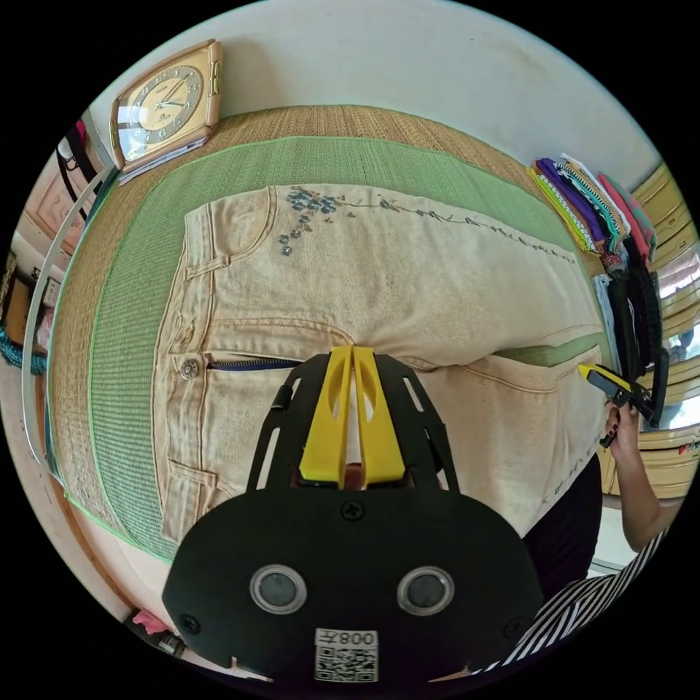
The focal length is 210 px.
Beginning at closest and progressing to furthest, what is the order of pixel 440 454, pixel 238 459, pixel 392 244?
pixel 440 454 < pixel 238 459 < pixel 392 244

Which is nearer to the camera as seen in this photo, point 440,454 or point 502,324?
point 440,454

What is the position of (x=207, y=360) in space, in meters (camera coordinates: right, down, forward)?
(-0.158, 0.003, 0.188)

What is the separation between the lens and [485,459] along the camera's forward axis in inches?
8.05

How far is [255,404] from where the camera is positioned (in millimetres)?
185

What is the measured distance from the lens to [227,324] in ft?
0.64

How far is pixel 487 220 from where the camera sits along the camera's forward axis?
0.29 m

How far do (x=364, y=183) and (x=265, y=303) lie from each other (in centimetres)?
25.8

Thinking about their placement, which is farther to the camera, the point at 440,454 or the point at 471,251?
the point at 471,251

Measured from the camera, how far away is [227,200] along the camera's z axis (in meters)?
0.22

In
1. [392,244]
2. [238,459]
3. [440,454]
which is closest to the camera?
[440,454]

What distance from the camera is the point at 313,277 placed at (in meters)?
0.22

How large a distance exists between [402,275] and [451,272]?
0.07 meters

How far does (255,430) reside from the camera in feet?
0.59

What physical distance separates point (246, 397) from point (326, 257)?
17.7 centimetres

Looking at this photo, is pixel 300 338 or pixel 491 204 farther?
pixel 491 204

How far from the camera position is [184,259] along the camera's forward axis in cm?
20.3

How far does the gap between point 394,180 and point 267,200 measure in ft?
0.70

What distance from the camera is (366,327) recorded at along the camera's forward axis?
0.21 m

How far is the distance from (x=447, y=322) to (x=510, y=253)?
23.2cm

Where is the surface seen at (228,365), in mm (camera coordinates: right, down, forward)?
(-131, 9, 190)

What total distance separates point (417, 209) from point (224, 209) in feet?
0.95

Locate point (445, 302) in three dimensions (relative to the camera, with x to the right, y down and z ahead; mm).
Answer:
(112, -68, 234)
